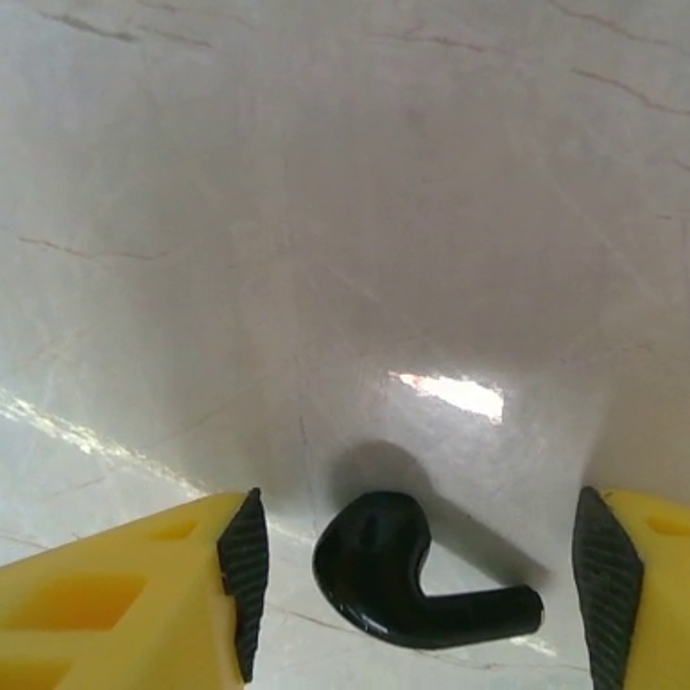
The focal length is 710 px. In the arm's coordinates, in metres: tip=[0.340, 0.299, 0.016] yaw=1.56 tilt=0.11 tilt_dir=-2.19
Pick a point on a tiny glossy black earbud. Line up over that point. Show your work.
Tiny glossy black earbud: pixel (370, 554)
Where the gripper would land: (418, 527)
Offset right in the picture ≈ -0.005 m
Offset up in the picture ≈ 0.000 m
Picture right, in the arm's axes = (cos(yaw), sin(yaw)) = (cos(1.56), sin(1.56)) = (0.011, 1.000)
Picture up, in the arm's axes = (-sin(yaw), cos(yaw)) = (-1.000, 0.011)
Move = offset right × picture right + offset up × picture up = -0.005 × (0.011, 1.000) + 0.000 × (-1.000, 0.011) = (0.000, -0.005) m
Target = tip + move = (0.340, 0.299) + (0.000, -0.005) = (0.340, 0.294) m
Distance to move = √(0.000² + (-0.005)²) = 0.005 m
Lined up already (within 0.02 m)? 0.005 < 0.02, so yes
